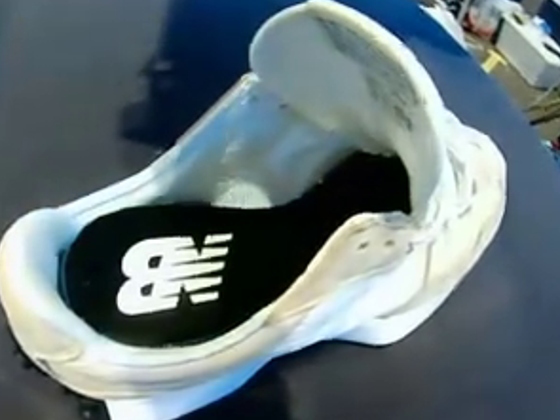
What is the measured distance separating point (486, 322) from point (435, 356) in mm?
49

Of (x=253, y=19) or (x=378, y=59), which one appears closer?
(x=378, y=59)

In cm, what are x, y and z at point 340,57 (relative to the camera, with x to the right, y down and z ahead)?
(2.1, -5.0, 12.4)

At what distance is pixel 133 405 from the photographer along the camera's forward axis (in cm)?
16.9

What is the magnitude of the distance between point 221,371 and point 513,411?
0.200 metres

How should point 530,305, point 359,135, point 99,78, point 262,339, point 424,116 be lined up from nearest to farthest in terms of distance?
point 424,116, point 262,339, point 359,135, point 530,305, point 99,78

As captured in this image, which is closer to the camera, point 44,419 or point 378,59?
point 378,59

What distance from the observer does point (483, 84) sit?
0.378 meters

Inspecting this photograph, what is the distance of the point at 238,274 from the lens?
0.166m

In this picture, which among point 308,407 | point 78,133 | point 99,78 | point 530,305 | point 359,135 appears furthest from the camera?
point 99,78

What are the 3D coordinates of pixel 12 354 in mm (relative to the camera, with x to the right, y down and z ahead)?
(-155, 79, 184)

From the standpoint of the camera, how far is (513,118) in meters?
0.357

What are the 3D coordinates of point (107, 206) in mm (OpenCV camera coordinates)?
(-67, -3, 148)

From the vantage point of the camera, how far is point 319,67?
133 mm

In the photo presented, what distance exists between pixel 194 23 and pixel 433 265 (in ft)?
1.059

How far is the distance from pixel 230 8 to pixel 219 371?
382mm

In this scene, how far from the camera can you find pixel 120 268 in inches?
5.55

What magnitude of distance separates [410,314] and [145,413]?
0.149 metres

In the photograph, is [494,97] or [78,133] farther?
[494,97]

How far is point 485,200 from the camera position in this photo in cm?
20.3

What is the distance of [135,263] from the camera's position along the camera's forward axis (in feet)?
0.478

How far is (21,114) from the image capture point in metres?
0.289

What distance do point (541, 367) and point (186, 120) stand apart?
311 mm
